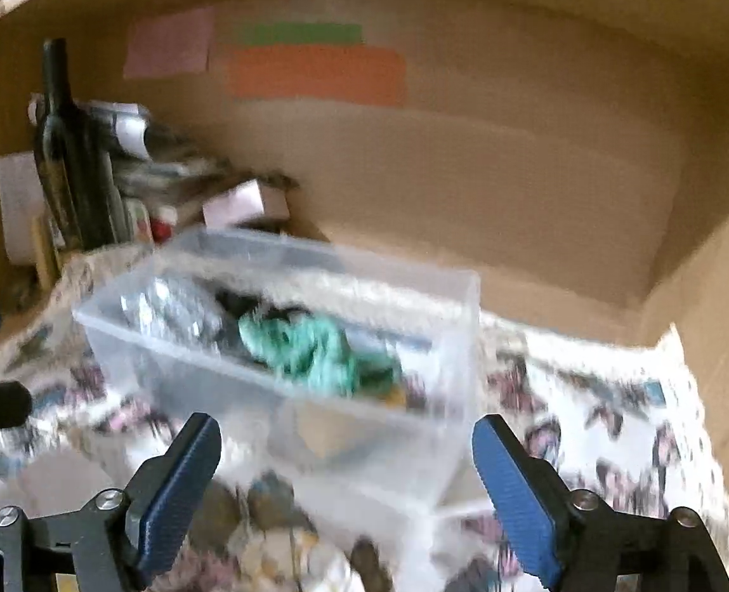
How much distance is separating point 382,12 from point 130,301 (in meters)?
0.36

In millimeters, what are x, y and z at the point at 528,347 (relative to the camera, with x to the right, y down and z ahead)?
(151, 45, 335)

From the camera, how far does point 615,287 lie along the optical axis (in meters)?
0.38

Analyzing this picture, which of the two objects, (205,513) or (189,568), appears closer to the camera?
(189,568)

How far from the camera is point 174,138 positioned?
39.3 cm

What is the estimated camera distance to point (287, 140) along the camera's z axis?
1.354ft

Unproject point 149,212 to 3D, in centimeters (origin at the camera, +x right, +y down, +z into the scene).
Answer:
(-22.6, -9.2, 36.5)

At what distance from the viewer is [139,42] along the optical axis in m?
0.38

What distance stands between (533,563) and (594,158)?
392mm

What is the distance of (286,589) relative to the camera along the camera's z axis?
5.63 inches

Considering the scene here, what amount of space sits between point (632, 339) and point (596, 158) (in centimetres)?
20.9

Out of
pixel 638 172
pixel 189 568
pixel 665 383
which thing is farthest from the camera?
pixel 638 172

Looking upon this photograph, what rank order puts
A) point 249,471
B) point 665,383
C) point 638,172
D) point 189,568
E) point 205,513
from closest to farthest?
point 189,568, point 205,513, point 249,471, point 665,383, point 638,172

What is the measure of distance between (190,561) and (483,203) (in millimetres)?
396

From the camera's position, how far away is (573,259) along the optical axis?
387 mm

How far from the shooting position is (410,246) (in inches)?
17.08

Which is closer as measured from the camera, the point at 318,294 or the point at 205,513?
the point at 205,513

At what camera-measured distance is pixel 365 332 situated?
34.3 cm

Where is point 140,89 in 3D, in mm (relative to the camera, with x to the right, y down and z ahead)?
(-298, -288, 415)

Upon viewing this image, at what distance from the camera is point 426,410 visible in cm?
27.0

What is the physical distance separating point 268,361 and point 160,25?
46.3 centimetres

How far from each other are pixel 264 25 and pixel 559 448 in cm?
49.2

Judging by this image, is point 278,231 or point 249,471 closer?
point 249,471
